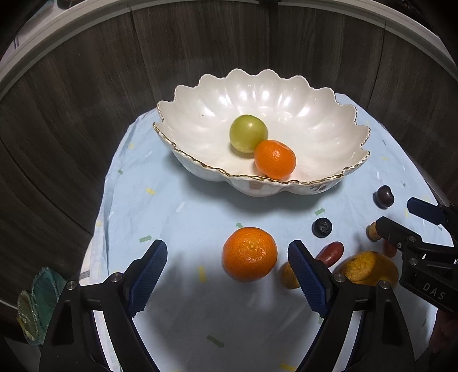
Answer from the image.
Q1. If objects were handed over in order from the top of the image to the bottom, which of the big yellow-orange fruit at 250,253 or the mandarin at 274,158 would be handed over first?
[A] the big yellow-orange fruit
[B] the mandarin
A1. [B] the mandarin

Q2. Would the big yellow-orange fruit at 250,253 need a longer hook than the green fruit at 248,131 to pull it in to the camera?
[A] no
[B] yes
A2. [A] no

